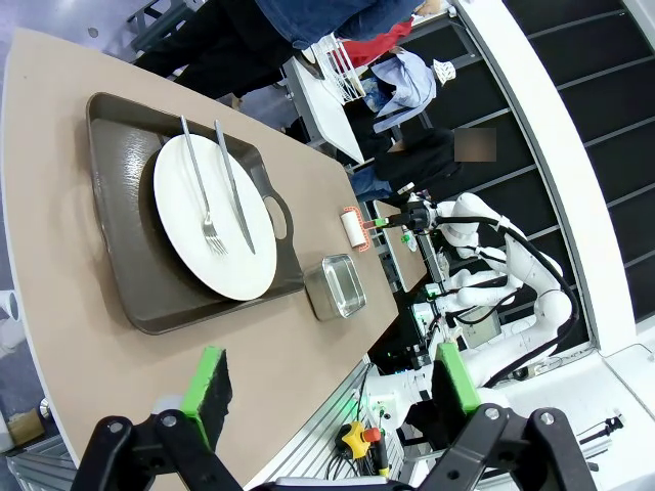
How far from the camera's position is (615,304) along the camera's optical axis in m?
3.802

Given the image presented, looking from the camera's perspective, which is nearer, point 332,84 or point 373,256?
point 373,256

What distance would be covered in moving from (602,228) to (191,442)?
5.202m

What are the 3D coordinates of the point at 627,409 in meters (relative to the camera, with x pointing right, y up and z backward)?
(2.799, -1.473, -2.403)

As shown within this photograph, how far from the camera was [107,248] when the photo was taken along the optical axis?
1.066ft

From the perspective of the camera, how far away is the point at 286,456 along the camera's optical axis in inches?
26.80

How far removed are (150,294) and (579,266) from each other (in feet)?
16.670

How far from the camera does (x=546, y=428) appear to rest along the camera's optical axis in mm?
90

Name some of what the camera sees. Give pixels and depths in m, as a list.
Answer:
- tray (124, 256): 0.356 m

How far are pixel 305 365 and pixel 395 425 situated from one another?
679 mm

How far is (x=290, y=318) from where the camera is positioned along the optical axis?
0.625 m

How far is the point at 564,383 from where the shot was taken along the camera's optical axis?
356.7 cm

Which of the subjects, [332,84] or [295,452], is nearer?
[295,452]

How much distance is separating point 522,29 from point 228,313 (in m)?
5.425

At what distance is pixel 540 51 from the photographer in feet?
12.780

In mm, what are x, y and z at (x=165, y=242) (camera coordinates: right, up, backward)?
(-194, 10, -420)

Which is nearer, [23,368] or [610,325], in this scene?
[23,368]

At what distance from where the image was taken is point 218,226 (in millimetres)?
512
